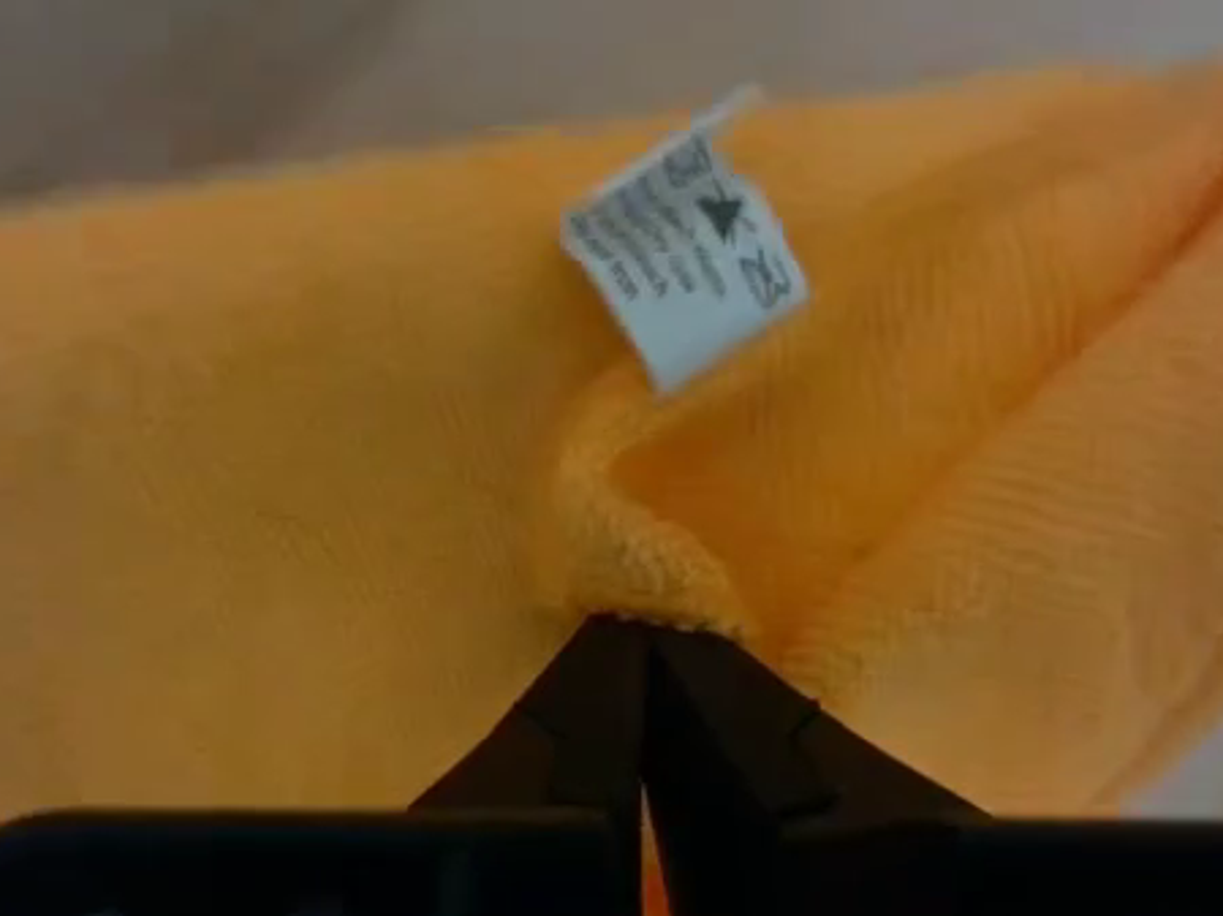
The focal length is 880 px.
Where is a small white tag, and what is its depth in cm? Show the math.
Location: (672, 235)
Opposite edges: (646, 153), (760, 329)
Apparent size = sqrt((760 - 646)^2 + (329 - 153)^2) = 210 px
Actual size: about 2.2 cm
Distance from the camera = focal length * actual size / apparent size = 880 * 2.2 / 210 = 9.2 cm
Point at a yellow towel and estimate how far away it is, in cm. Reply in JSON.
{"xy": [188, 471], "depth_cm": 9.5}
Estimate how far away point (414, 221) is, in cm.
9.3
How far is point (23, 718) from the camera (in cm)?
10.0
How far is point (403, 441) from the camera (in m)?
0.099
